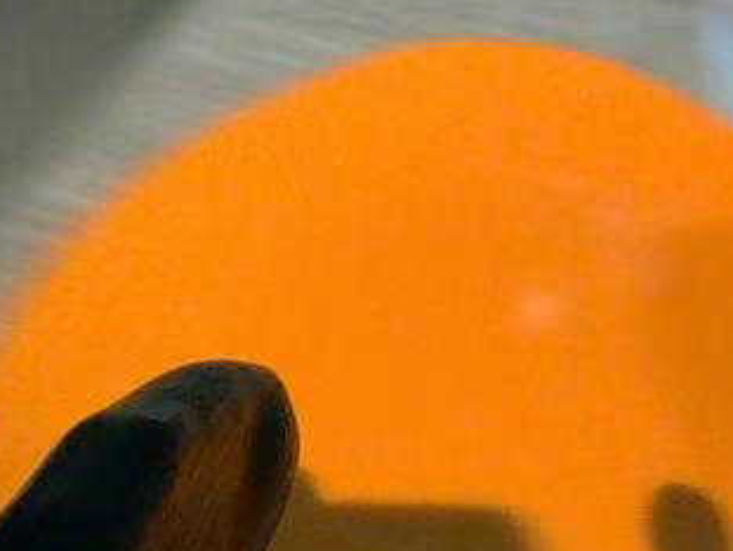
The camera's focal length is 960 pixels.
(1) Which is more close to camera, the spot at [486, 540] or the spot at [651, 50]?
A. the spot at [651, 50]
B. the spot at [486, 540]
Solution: B
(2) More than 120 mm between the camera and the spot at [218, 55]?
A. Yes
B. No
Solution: A
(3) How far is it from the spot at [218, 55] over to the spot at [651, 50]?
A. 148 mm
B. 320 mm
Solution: A
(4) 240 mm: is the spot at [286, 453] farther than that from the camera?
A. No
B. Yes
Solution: A
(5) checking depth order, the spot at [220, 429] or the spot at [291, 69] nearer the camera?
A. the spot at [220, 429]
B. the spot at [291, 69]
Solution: A
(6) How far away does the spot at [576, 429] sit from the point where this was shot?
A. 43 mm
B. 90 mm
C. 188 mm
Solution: C
